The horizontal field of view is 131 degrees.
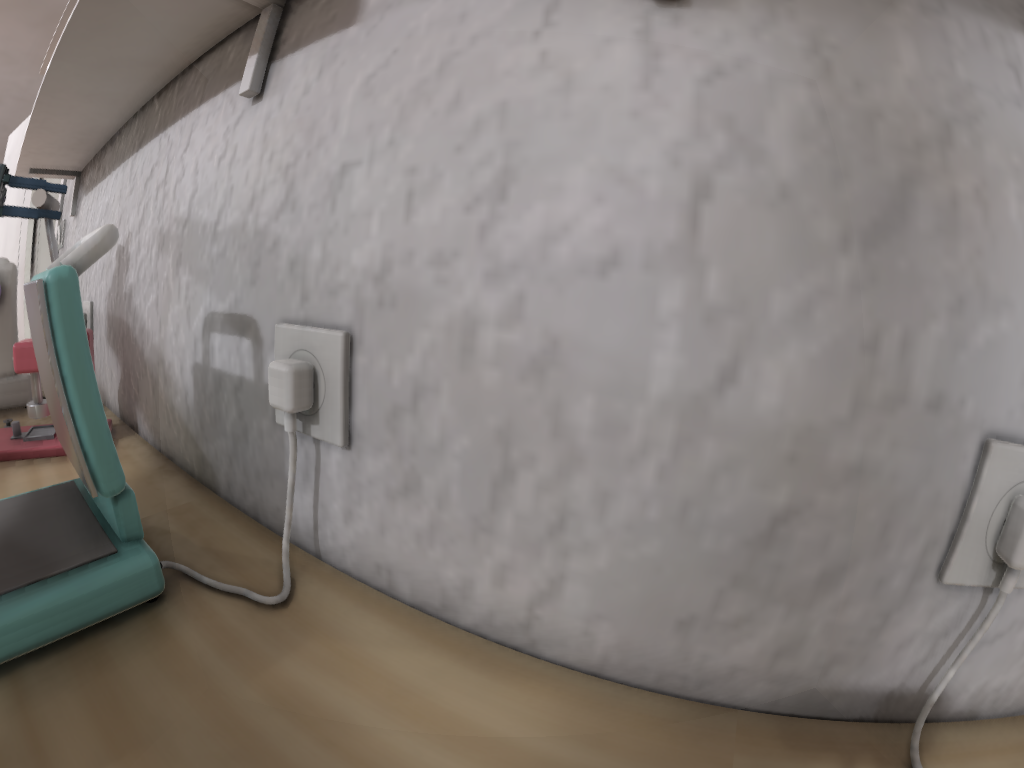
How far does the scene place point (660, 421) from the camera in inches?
8.62

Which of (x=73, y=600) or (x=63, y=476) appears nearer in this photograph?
(x=73, y=600)

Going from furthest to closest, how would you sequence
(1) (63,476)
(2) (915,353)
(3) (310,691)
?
1. (1) (63,476)
2. (3) (310,691)
3. (2) (915,353)

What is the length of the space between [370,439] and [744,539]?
9.70 inches

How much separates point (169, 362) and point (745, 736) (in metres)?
0.668

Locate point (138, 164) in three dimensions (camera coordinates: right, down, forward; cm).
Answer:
(-58.6, -34.4, 47.2)

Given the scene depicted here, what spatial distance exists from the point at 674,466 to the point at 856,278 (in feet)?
0.439

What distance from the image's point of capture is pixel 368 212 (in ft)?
0.915

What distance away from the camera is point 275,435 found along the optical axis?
0.354 meters

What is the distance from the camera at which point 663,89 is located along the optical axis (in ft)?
0.627

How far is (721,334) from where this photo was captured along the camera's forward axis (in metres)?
0.200

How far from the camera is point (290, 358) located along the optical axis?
31.7 centimetres

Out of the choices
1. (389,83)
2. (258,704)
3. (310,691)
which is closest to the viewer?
(258,704)

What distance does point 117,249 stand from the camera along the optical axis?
0.526 m

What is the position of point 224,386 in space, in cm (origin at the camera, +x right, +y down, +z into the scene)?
(-28.6, 0.2, 38.5)

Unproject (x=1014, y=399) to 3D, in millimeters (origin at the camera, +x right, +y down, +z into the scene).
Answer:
(265, 8, 129)

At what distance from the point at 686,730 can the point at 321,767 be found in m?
0.209

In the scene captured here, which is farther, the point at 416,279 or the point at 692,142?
the point at 416,279

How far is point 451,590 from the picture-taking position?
293 mm

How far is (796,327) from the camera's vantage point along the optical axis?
18.4cm

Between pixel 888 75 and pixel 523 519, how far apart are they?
1.090ft

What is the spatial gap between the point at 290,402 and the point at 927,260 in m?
0.392

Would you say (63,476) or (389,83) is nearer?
(389,83)
